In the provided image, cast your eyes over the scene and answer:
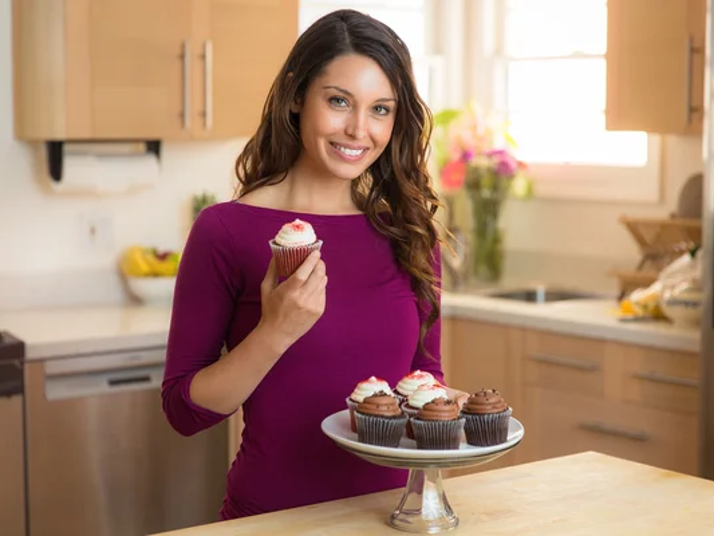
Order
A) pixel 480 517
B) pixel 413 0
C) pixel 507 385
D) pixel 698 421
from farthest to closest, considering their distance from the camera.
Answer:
pixel 413 0 → pixel 507 385 → pixel 698 421 → pixel 480 517

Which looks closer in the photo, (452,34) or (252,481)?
(252,481)

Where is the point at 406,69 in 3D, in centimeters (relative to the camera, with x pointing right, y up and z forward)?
(8, 33, 205)

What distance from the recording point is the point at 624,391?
3663 mm

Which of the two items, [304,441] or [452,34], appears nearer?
[304,441]

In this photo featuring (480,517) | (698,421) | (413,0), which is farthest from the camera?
(413,0)

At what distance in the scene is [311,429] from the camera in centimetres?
204

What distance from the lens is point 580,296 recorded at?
455 centimetres

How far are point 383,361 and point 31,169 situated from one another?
220cm

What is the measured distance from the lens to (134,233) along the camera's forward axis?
4191mm

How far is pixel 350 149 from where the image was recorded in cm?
198

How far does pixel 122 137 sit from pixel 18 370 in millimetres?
816

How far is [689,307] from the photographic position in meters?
3.62

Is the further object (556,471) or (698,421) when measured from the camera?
(698,421)

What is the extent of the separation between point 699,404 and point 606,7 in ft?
5.24

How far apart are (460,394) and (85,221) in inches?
95.1

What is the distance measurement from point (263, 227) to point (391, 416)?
46 centimetres

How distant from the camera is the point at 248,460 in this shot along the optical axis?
2.05 meters

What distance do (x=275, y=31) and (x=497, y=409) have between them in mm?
2471

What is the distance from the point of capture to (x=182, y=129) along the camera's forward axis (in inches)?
151

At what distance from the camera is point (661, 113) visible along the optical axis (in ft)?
12.7

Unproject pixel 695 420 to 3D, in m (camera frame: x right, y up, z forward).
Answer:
(0.96, -0.43, 3.48)

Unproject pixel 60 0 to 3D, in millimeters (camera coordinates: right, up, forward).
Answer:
(-865, 781, 3594)
